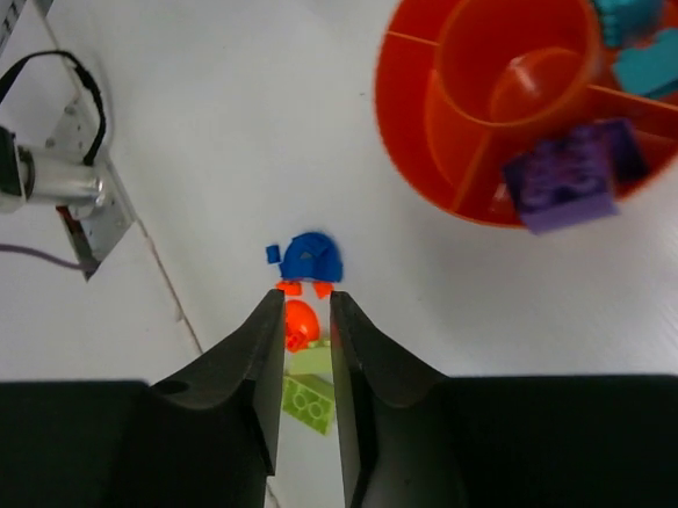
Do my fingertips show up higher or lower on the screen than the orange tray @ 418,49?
Lower.
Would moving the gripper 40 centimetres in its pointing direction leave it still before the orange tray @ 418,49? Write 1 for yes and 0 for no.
0
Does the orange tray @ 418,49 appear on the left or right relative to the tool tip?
Right.
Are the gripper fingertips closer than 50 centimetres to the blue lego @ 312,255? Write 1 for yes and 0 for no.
1
